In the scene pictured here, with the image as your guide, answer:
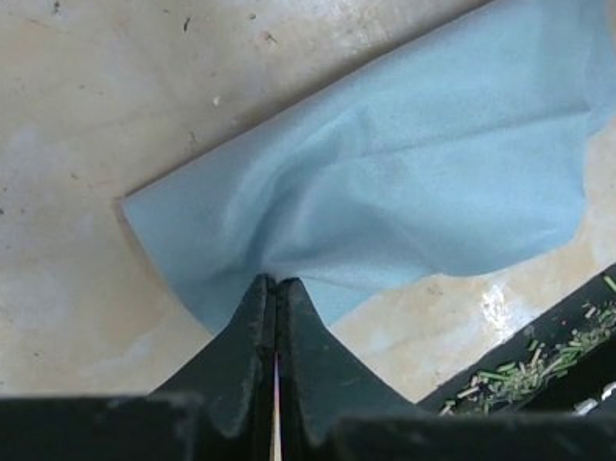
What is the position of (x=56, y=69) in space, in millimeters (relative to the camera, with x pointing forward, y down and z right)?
(133, -36, -57)

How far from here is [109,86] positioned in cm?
13.8

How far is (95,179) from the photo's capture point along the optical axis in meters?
0.14

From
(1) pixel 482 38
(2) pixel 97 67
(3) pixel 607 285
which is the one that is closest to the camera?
(2) pixel 97 67

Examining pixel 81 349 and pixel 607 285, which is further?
pixel 607 285

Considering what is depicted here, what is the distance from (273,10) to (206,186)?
0.148ft

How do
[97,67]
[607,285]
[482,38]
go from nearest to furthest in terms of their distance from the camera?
[97,67]
[482,38]
[607,285]

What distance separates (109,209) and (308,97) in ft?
0.18

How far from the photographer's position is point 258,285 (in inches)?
5.48

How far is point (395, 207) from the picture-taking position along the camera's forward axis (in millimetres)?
166

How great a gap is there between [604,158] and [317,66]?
0.10 metres

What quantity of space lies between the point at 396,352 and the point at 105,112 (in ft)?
0.35

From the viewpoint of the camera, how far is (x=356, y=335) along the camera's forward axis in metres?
0.18

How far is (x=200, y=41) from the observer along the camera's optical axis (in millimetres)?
141

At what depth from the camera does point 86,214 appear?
0.14 metres

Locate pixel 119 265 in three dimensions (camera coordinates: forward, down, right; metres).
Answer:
(0.151, 0.009, -0.047)

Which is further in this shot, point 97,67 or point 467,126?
point 467,126

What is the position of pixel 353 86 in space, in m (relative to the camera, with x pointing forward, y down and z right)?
(0.152, -0.036, 0.011)

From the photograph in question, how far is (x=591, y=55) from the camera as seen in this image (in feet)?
0.57

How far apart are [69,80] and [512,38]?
112 mm

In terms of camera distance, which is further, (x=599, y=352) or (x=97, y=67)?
(x=599, y=352)

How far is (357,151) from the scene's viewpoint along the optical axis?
0.16 meters

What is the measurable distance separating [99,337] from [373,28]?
105mm
